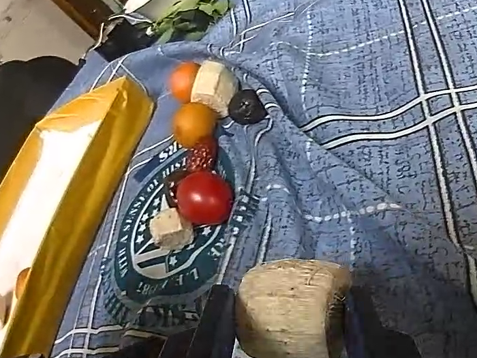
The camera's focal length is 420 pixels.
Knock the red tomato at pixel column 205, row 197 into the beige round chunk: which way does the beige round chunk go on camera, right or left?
right
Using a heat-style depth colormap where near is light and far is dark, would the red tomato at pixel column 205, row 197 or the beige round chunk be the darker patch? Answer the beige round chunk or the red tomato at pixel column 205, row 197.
the red tomato
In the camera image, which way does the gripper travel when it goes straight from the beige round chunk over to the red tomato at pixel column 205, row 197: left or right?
left
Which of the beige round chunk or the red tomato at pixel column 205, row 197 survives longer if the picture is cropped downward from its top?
the beige round chunk
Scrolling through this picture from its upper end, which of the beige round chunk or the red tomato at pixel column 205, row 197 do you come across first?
the red tomato
